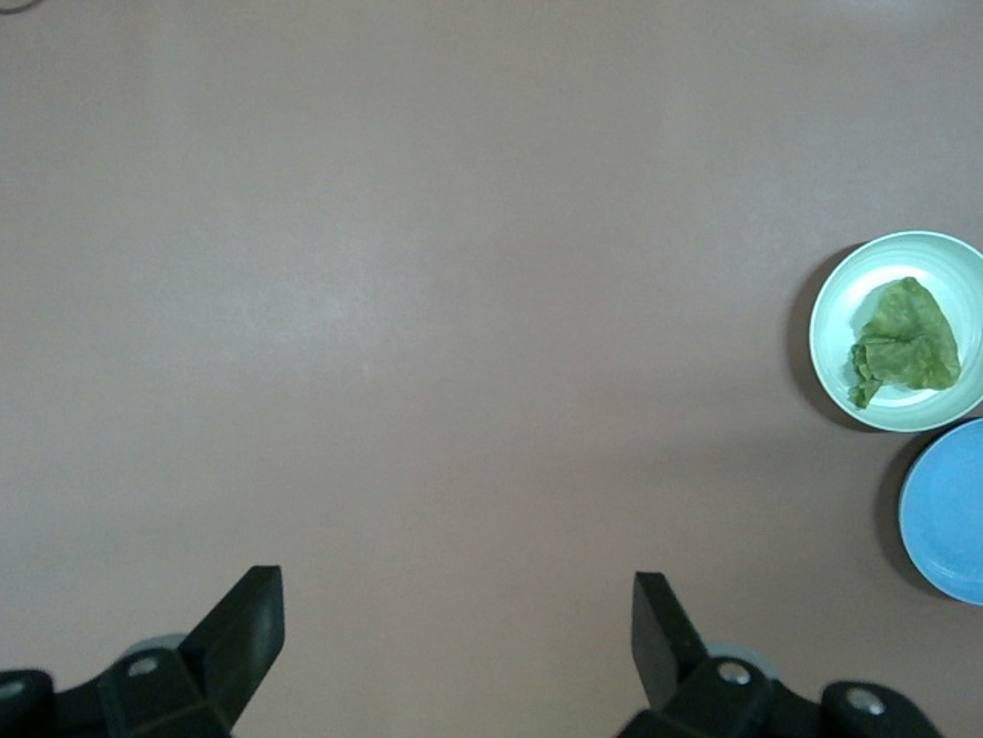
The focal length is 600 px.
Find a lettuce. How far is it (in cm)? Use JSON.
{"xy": [906, 340], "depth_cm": 58.6}
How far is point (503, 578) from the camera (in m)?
0.638
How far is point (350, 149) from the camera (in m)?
0.602
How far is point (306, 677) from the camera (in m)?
0.655
